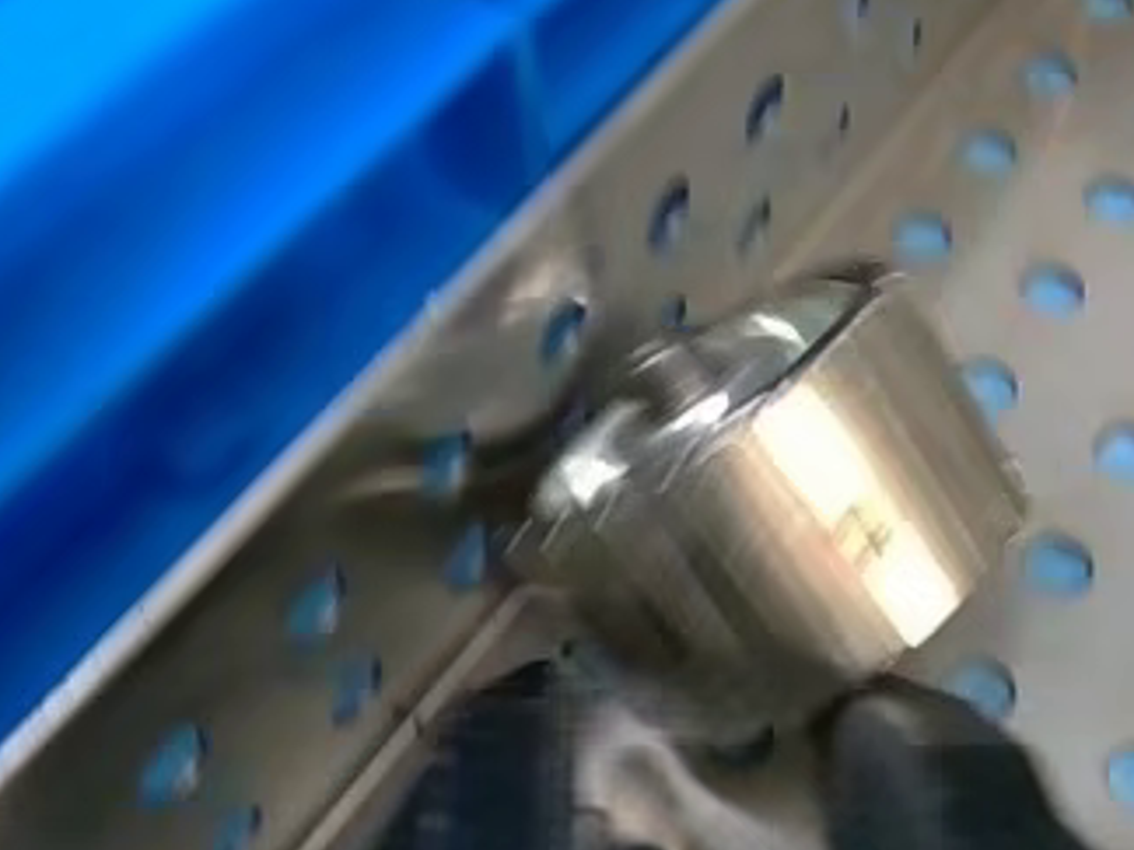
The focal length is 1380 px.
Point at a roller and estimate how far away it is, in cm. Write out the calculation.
Pixel: (778, 491)
Endpoints: (585, 614), (965, 390)
Size in the image = sqrt((965 - 585)^2 + (614 - 390)^2) = 441 px
Physical size ≈ 3.2 cm
Depth = focal length * physical size / size in the image = 1380 * 3.2 / 441 = 10.0 cm
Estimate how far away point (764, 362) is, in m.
0.096
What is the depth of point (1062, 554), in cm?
12.5
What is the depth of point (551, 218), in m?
0.100
